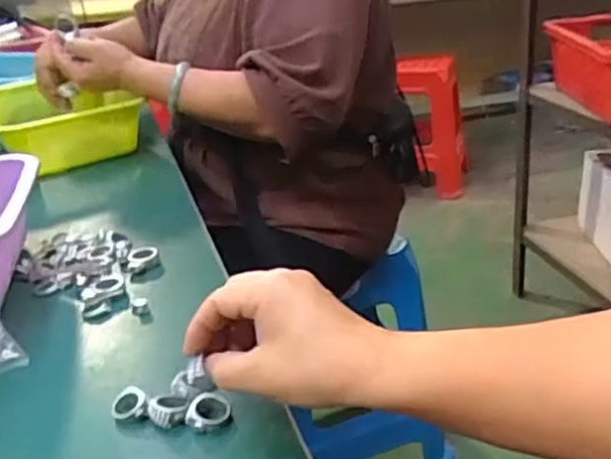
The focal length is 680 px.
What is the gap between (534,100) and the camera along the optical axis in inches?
60.16

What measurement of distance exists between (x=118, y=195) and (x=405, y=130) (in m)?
0.450

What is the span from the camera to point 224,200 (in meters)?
0.970

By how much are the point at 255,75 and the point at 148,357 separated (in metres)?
0.433

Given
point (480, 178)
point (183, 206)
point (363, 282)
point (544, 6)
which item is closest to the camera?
point (183, 206)

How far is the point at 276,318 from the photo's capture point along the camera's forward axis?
14.18 inches

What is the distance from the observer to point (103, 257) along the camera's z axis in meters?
0.632

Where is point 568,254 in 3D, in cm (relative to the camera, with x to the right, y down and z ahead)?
(62.9, 6.0, 159.0)

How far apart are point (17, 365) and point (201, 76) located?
1.555ft

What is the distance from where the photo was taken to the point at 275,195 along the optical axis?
3.185 ft

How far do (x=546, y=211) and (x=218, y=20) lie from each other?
1.674 metres

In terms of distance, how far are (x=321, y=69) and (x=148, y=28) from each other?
1.691ft

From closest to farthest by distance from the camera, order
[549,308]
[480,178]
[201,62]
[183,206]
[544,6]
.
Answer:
1. [183,206]
2. [201,62]
3. [549,308]
4. [544,6]
5. [480,178]

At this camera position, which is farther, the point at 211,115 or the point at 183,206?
the point at 211,115

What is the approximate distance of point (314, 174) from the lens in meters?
0.967

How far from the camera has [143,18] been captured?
1.181m

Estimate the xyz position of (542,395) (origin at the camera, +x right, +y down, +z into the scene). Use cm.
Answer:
(11.6, 8.1, 32.5)

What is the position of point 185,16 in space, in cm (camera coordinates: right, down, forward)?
(-18.0, -32.2, 104.6)

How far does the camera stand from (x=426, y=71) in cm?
218.0

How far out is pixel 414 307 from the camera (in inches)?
46.31

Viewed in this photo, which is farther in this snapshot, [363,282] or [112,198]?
[363,282]

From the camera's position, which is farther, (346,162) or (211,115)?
(346,162)

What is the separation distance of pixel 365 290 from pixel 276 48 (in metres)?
0.453
